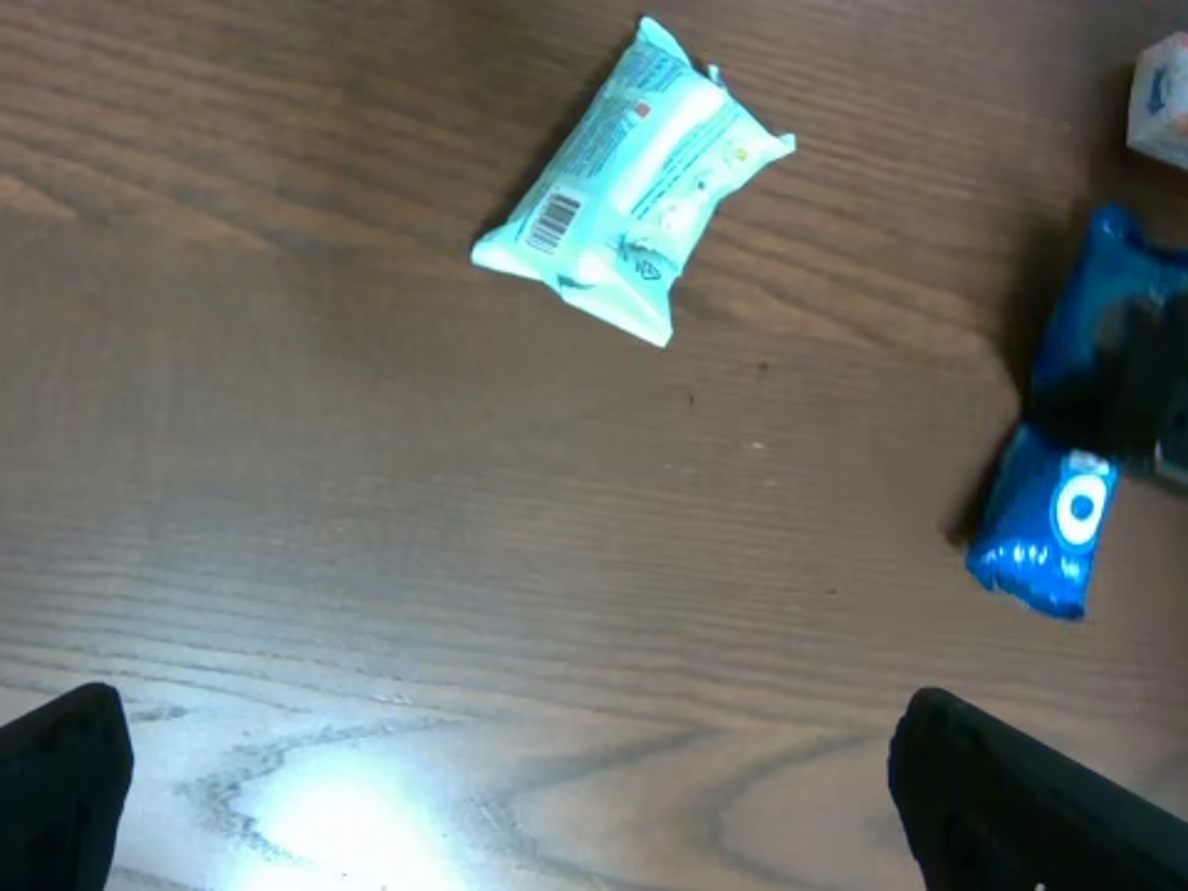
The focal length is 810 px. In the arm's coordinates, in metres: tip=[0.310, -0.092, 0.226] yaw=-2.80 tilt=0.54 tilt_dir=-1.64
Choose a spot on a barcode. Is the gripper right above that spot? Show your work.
Barcode: at (563, 206)
Spot straight below the gripper: (366, 547)
Offset right in the image: about 0.069 m
Offset up in the image: about 0.134 m
Image right, in the arm's axes = (cos(yaw), sin(yaw)) = (cos(-2.80), sin(-2.80)) = (-0.942, -0.335)
Image up, in the arm's axes = (-sin(yaw), cos(yaw)) = (0.335, -0.942)
Move = offset right * image right + offset up * image up = 0.069 * (-0.942, -0.335) + 0.134 * (0.335, -0.942) = (-0.020, -0.149) m
Target = tip + move = (0.310, -0.092) + (-0.020, -0.149) = (0.290, -0.241) m
Length of the move = sqrt((-0.020)^2 + (-0.149)^2) = 0.150 m
Lined up (within 0.02 m)? 0.150 >= 0.02, so no
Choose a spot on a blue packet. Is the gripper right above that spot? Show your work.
Blue packet: at (1035, 543)
Spot straight below the gripper: (366, 547)
Offset right in the image: about 0.292 m
Offset up in the image: about 0.003 m
Image right, in the arm's axes = (cos(yaw), sin(yaw)) = (cos(-2.80), sin(-2.80)) = (-0.942, -0.335)
Image up, in the arm's axes = (-sin(yaw), cos(yaw)) = (0.335, -0.942)
Move = offset right * image right + offset up * image up = 0.292 * (-0.942, -0.335) + 0.003 * (0.335, -0.942) = (-0.274, -0.101) m
Target = tip + move = (0.310, -0.092) + (-0.274, -0.101) = (0.036, -0.193) m
Length of the move = sqrt((-0.274)^2 + (-0.101)^2) = 0.292 m
Lined up (within 0.02 m)? 0.292 >= 0.02, so no
